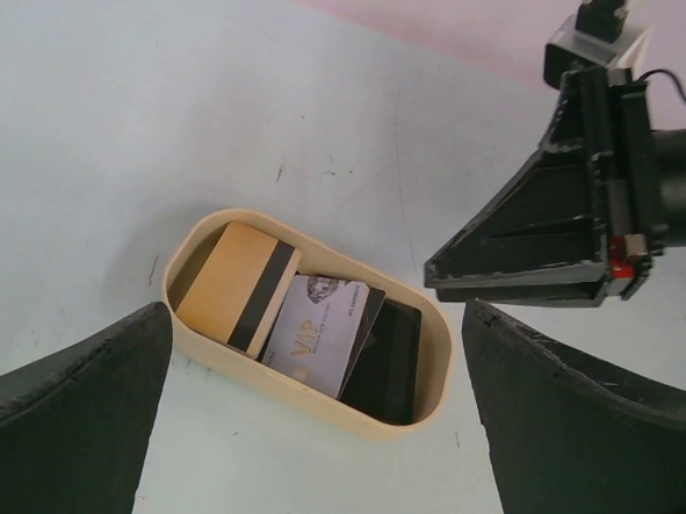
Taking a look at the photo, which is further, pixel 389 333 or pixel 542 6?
pixel 542 6

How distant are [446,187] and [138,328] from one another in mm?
400

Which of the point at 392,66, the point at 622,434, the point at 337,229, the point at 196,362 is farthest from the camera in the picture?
the point at 392,66

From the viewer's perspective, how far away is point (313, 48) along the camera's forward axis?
535mm

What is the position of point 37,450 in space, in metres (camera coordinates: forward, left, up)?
(0.077, 0.049, -0.031)

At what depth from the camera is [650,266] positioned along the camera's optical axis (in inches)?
8.62

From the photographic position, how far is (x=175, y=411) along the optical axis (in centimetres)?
29.5

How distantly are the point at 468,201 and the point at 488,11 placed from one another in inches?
9.83

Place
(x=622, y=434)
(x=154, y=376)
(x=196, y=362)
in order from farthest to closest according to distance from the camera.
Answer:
(x=196, y=362)
(x=154, y=376)
(x=622, y=434)

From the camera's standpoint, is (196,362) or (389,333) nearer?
(196,362)

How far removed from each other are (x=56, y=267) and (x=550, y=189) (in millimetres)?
298

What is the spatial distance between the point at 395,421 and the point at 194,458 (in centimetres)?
12.0

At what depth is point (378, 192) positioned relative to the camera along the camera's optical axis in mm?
451

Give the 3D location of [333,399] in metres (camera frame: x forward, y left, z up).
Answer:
(0.285, 0.006, -0.081)

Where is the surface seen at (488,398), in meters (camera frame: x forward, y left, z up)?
(0.130, -0.037, -0.037)

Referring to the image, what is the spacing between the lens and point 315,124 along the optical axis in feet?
1.547

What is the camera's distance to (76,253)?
0.326 meters

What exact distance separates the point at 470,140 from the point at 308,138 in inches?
7.30

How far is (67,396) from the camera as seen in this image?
0.284 feet

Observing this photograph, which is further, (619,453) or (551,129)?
(551,129)

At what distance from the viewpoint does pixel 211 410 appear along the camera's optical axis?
0.302 meters

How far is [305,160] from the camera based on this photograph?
44.2 cm

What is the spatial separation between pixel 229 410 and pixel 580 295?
0.691ft
